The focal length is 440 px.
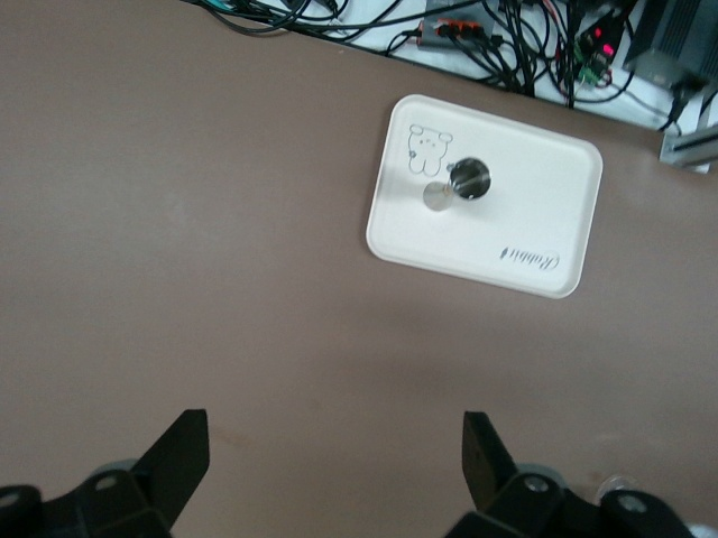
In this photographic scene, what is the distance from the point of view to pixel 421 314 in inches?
23.06

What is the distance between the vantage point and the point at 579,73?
598mm

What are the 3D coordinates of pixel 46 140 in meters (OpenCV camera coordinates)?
(-0.382, -0.161, 0.520)

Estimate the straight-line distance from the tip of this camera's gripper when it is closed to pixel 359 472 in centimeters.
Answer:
46.3

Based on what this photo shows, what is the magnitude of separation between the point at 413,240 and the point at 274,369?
248 millimetres

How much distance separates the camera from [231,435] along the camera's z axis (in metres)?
0.557

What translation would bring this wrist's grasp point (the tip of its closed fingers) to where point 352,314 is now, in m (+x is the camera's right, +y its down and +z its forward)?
(-0.003, -0.009, 0.409)

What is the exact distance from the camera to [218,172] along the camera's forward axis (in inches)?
21.53

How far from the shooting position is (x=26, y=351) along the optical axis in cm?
52.3

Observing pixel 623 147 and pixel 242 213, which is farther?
pixel 623 147

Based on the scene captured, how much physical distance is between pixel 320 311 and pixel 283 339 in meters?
0.060

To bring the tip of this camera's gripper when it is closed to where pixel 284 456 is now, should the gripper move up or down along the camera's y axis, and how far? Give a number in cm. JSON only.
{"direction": "down", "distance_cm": 17.7}

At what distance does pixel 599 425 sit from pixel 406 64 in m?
0.576

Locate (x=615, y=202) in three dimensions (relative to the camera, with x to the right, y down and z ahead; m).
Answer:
(0.363, -0.103, 0.619)

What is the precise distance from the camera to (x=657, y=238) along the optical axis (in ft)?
2.066

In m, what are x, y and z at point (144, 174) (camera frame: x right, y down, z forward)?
(-0.271, -0.123, 0.535)

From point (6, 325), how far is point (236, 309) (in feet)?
0.890

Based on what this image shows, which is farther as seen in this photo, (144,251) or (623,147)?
(623,147)

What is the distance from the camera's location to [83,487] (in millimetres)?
104

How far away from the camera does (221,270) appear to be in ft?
1.806

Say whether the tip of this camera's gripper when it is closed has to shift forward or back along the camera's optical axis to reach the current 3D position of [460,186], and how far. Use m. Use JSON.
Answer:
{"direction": "forward", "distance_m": 0.306}

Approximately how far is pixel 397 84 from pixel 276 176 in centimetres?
20.2

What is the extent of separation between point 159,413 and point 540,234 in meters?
0.556

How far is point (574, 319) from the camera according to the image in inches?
24.23
